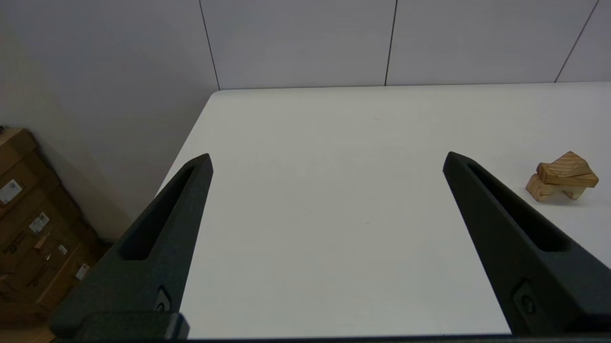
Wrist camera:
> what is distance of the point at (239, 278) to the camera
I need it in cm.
35.7 cm
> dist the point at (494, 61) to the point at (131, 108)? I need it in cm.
88.9 cm
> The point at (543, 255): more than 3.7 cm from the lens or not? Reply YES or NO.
YES
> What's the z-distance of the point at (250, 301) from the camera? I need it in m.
0.335 m
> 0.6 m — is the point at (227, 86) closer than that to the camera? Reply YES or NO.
NO
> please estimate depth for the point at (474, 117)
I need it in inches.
24.2 in
